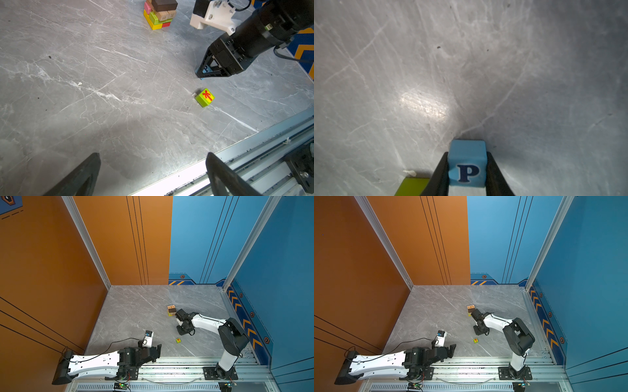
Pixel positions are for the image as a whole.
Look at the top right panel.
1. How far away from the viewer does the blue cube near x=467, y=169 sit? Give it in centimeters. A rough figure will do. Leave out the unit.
8
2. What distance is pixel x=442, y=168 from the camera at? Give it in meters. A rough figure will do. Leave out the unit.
0.07
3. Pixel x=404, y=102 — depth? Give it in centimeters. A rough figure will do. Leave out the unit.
9
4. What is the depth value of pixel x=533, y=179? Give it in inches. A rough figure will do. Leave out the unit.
4
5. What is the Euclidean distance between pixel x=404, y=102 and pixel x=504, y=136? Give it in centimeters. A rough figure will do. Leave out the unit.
9
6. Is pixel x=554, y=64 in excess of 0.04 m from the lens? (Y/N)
Y.
